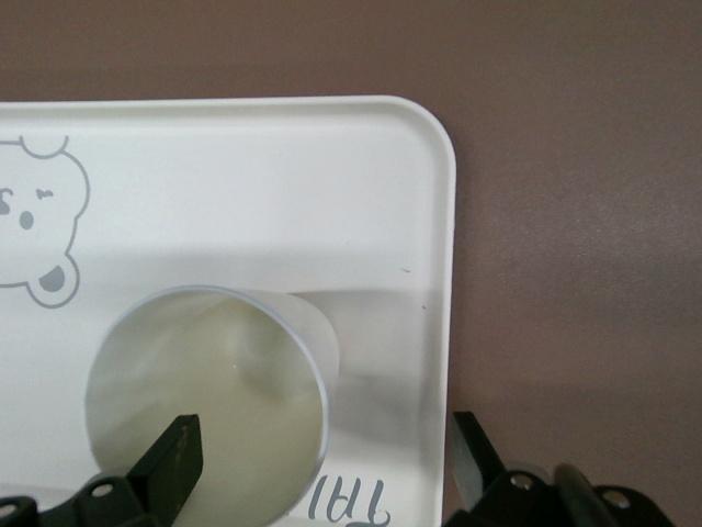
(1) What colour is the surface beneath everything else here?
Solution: It is a dull brown.
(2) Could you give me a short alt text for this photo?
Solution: A pale cup on a white tray with a cartoon bear drawing, seen from above with black gripper fingers at the bottom edge.
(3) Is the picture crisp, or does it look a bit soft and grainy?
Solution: It looks a bit soft and grainy, with fairly dim, muted lighting.
(4) For this frame, decide whether the end effector is aligned with the cream bear tray near x=275, y=187 to within 4 centimeters. Return a boolean.
Solution: false
